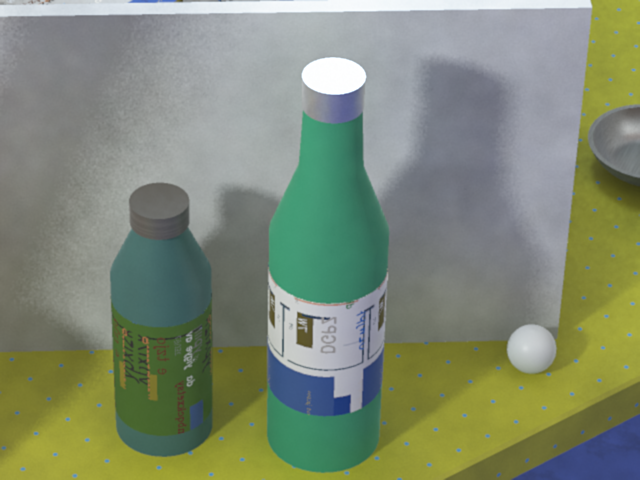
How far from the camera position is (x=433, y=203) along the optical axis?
52.31 inches

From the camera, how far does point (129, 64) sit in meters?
1.262

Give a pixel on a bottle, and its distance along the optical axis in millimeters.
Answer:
(327, 285), 1226 millimeters

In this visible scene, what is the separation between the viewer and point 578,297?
4.668 feet

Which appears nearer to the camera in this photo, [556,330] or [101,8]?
[101,8]

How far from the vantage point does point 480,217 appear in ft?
4.385

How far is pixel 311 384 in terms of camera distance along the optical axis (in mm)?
1268

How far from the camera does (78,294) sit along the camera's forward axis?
135.3 centimetres

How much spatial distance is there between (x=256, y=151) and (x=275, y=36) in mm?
72

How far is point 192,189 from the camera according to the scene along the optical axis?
1.313 metres

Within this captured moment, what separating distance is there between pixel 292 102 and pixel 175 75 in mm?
62

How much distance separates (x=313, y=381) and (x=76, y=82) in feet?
0.636

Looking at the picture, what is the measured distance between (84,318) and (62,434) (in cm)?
7.3

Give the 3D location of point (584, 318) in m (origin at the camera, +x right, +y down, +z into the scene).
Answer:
(0.149, 0.044, 1.408)

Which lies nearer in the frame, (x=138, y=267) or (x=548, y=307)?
(x=138, y=267)

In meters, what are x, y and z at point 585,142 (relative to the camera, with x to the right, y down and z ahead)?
(0.164, -0.060, 1.541)

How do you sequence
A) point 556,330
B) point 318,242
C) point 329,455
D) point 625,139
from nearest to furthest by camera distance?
point 318,242 < point 329,455 < point 556,330 < point 625,139

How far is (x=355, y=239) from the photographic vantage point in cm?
121.8
